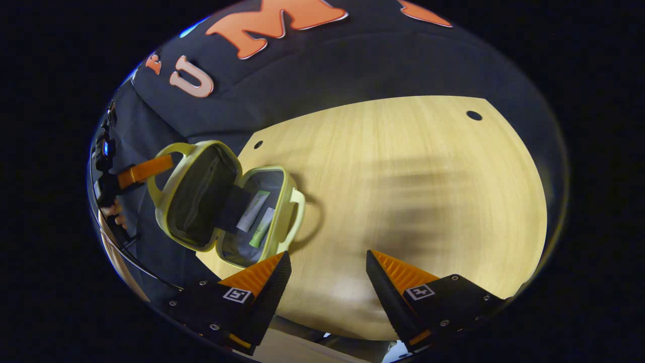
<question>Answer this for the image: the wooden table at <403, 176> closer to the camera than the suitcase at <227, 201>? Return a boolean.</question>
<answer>True</answer>
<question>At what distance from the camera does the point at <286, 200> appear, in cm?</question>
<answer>That's 33.9 cm.</answer>
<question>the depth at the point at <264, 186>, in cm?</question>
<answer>46.9 cm, roughly.</answer>
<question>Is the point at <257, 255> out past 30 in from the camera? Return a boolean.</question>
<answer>False</answer>
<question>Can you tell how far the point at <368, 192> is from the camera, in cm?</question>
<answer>Roughly 31.8 cm from the viewpoint.</answer>
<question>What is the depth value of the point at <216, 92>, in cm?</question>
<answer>About 46.1 cm from the camera.</answer>
